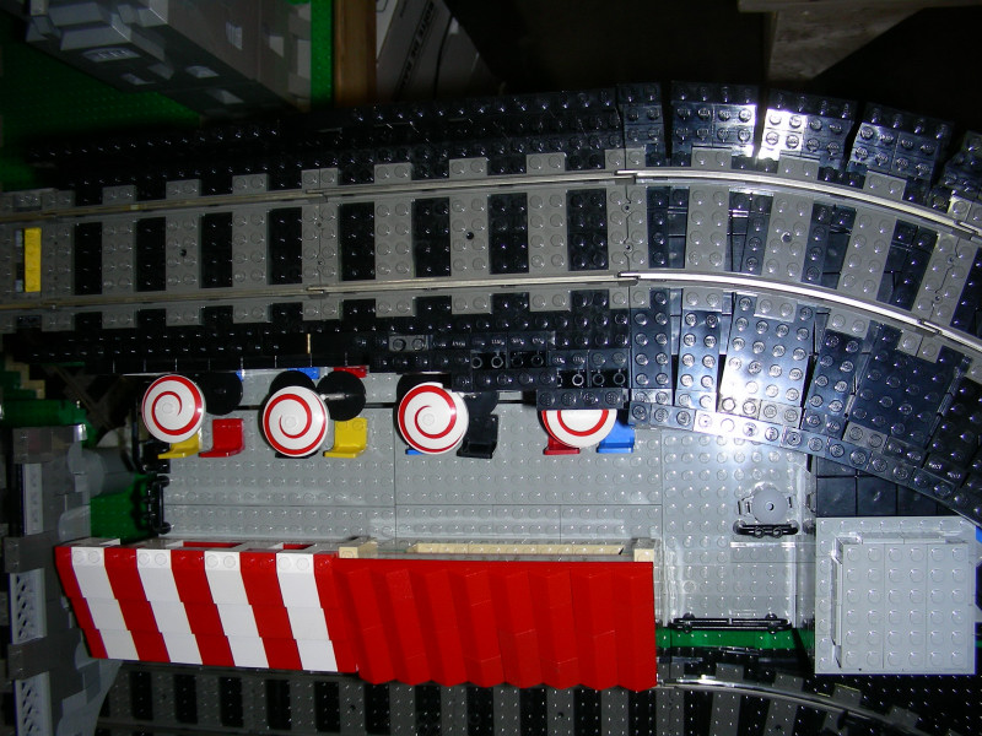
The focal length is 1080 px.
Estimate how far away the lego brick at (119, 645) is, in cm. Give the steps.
Edges: (101, 630), (138, 659)
True span ≈ 2.1 cm
Apparent span = √((138 − 101)² + (659 − 630)²) = 47 px
Depth = focal length × true span / apparent span = 1080 × 2.1 / 47 = 48.3 cm
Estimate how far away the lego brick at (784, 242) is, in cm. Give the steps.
Edges: (794, 195), (780, 279)
True span ≈ 3.3 cm
Apparent span = √((794 − 780)² + (279 − 195)²) = 85 px
Depth = focal length × true span / apparent span = 1080 × 3.3 / 85 = 41.9 cm
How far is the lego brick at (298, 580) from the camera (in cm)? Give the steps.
Edges: (293, 552), (301, 608)
True span ≈ 2.3 cm
Apparent span = √((301 − 293)² + (608 − 552)²) = 57 px
Depth = focal length × true span / apparent span = 1080 × 2.3 / 57 = 43.6 cm
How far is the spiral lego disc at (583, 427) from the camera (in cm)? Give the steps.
Edges: (540, 419), (616, 419)
True span ≈ 3.2 cm
Apparent span = 616 − 540 = 76 px
Depth = focal length × true span / apparent span = 1080 × 3.2 / 76 = 45.5 cm
